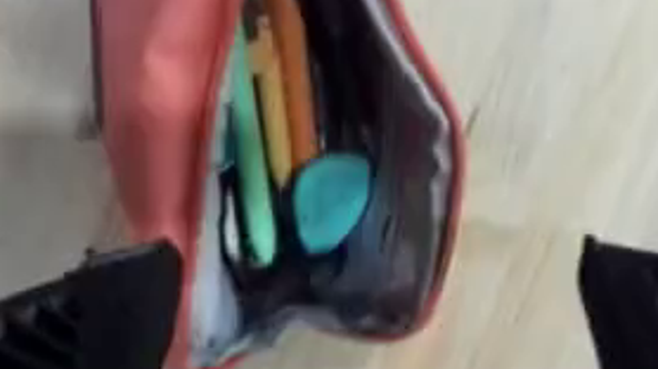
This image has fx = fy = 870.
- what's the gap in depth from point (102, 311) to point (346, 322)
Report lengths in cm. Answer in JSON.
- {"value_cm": 16.1}
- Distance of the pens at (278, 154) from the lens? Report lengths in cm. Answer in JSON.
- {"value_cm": 32.4}
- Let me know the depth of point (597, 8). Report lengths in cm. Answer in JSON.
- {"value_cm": 39.7}
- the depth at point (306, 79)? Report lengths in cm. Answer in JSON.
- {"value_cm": 32.1}
